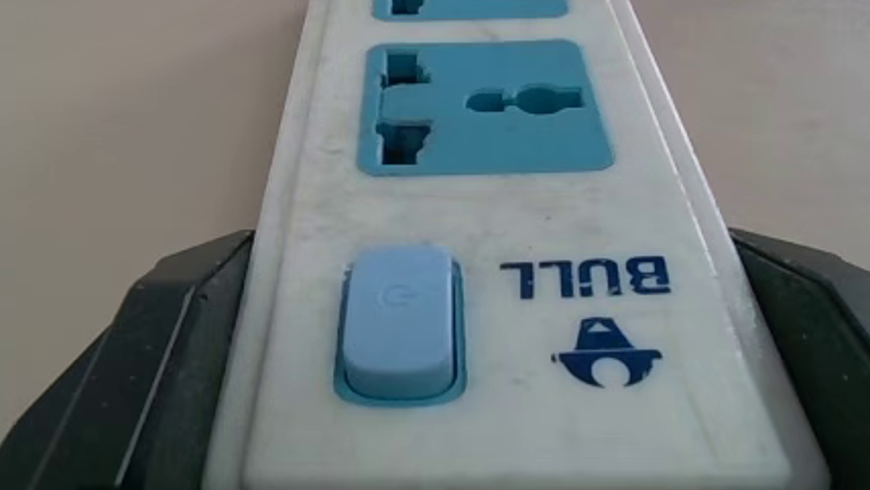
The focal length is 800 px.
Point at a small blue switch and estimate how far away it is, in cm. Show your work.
Position in the image: (399, 334)
Edges: (342, 326), (458, 326)
Size in pixels = 458 - 342 = 116 px
Actual size ~ 1.1 cm
Depth = focal length * actual size / size in pixels = 800 * 1.1 / 116 = 7.6 cm
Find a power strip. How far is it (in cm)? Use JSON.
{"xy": [509, 411], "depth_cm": 7.3}
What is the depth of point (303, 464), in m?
0.07
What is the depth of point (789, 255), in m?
0.08
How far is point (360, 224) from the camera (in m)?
0.09
